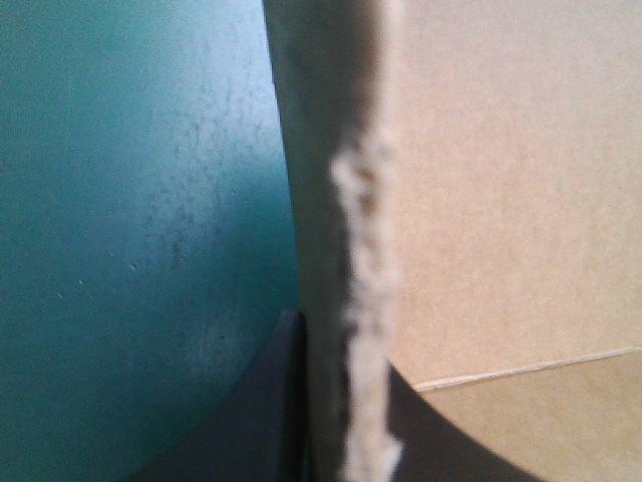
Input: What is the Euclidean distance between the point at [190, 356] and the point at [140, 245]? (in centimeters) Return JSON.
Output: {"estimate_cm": 7.6}
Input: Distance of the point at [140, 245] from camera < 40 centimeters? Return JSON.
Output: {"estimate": true}
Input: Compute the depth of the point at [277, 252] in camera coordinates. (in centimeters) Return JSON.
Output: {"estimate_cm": 32.7}
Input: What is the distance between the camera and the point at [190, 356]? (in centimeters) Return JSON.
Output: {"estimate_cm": 31.1}
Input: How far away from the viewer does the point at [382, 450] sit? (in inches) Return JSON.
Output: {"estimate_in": 2.6}
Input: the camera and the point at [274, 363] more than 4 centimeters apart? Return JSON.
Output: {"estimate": true}
